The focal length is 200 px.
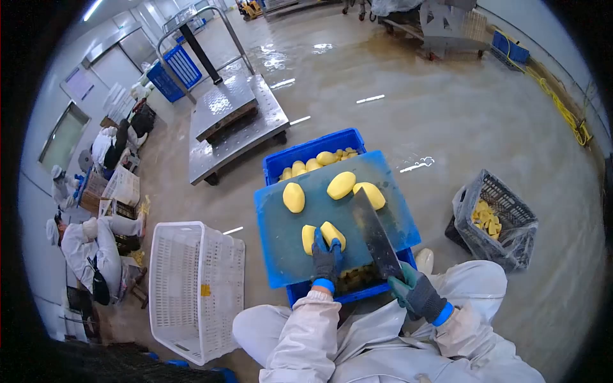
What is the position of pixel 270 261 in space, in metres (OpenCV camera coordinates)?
(-0.154, 0.187, 0.586)

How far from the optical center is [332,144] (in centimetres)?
79.0

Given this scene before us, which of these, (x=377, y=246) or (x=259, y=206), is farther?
(x=259, y=206)

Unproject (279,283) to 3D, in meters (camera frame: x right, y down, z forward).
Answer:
(-0.124, 0.253, 0.569)

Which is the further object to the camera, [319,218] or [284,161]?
[284,161]

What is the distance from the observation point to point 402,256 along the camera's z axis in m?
0.529

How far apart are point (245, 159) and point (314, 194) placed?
2.377ft

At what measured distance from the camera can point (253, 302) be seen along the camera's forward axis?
898 mm

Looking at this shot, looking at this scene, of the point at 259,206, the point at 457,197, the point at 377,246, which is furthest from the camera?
the point at 457,197

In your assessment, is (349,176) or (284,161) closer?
(349,176)

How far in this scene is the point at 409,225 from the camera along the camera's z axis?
544 millimetres

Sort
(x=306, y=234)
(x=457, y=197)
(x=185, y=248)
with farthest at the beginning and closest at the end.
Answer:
(x=185, y=248) > (x=457, y=197) > (x=306, y=234)

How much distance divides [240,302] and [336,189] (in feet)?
2.513

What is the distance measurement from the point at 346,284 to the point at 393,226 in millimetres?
364

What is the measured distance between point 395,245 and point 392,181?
20.6 centimetres

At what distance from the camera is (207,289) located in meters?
0.636

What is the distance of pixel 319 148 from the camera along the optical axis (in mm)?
785

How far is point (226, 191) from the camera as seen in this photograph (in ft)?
3.892

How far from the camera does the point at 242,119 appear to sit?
1.050 m

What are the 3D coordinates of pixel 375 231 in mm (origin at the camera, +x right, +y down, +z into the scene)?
(121, 64, 413)

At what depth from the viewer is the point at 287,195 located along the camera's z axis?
1.975 ft

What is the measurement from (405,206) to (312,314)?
418 millimetres

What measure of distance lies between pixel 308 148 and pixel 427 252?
2.220 feet
